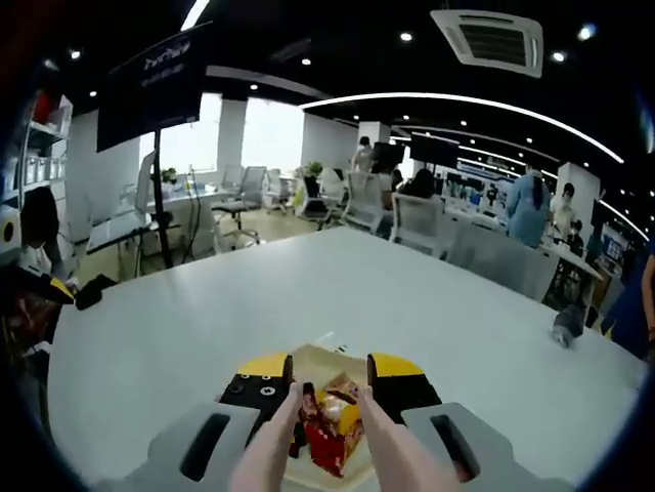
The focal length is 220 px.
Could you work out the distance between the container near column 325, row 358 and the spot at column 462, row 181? ~691 centimeters
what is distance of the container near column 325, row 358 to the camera ~29 centimeters
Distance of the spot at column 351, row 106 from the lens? ~480 centimeters
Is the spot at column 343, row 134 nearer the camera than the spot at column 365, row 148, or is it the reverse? The spot at column 365, row 148
